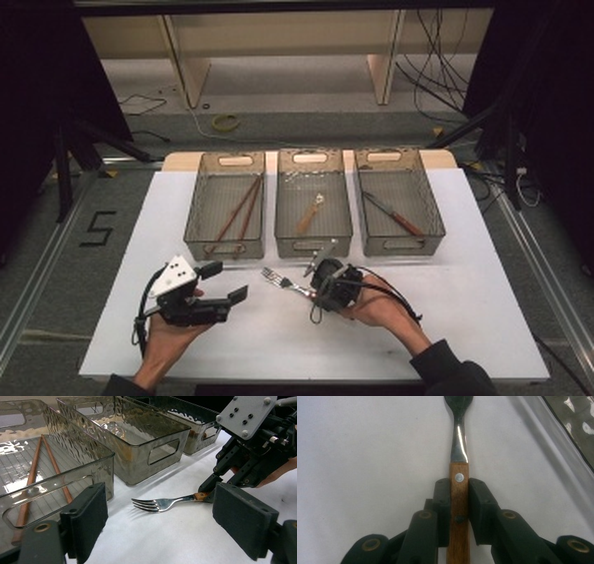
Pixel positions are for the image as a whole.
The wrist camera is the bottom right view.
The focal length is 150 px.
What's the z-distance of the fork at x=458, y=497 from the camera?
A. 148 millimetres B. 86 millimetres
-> B
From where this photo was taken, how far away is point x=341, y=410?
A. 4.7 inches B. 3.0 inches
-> A
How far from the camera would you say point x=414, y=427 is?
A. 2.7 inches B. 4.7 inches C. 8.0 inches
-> B
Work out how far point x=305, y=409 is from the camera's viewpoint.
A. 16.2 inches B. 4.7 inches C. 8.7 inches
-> B
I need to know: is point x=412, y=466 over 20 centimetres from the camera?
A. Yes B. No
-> B
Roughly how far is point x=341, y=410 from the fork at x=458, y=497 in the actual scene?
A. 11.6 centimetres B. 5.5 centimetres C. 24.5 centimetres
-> A
